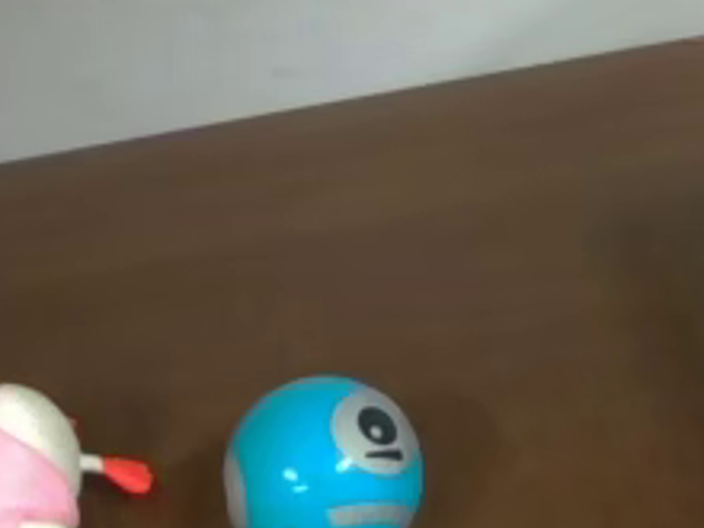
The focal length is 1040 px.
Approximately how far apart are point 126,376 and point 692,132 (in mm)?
299

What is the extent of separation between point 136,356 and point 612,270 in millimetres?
203

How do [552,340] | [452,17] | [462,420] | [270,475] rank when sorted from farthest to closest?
[452,17] > [552,340] > [462,420] > [270,475]

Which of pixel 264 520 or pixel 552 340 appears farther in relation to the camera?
pixel 552 340

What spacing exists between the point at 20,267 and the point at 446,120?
0.788ft

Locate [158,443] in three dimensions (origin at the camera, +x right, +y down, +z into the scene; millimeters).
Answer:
(-72, 66, 394)

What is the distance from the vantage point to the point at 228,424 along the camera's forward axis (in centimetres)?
39.5

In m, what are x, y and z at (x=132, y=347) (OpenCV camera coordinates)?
(-0.094, 0.035, 0.451)

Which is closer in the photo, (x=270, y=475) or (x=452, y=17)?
(x=270, y=475)

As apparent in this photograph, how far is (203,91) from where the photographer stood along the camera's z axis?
0.62 metres

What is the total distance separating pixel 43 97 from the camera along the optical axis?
2.047 feet

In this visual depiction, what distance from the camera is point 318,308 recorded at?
44.8cm

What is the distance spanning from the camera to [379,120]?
59.6 centimetres

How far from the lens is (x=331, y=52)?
0.61 m

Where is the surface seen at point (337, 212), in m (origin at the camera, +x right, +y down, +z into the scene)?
(-0.007, -0.026, 0.515)

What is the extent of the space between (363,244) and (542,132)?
5.09 inches

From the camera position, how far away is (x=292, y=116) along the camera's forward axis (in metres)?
0.62

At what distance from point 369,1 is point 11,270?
0.817ft

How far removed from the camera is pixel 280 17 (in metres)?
0.60

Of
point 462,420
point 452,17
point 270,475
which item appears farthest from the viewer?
point 452,17

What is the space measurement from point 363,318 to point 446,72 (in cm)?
23.7

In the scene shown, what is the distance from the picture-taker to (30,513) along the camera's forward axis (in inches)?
13.12

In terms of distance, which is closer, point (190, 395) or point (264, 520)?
point (264, 520)
